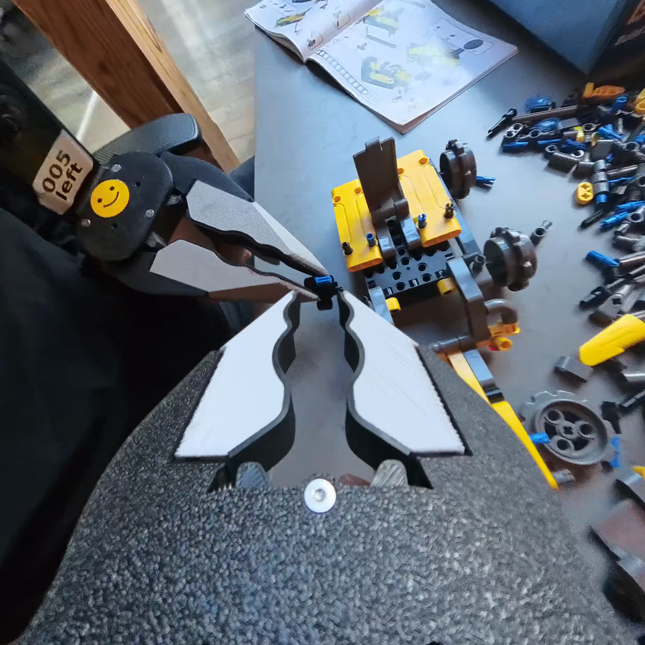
### what's the real distance the spot at <122, 358> to the spot at <88, 122>
(in centimetres) Digits only.
281.5

### Could you check which is nearer to the camera, the spot at <88, 122> or the spot at <240, 429>?
spot at <240, 429>

### Kindly provide the distance between the spot at <78, 24> and the spot at <143, 241>. (in centimetres) Digits only.
88.4

### camera to the spot at <106, 90> distance pls
(in centimetres) Digits only.
72.4

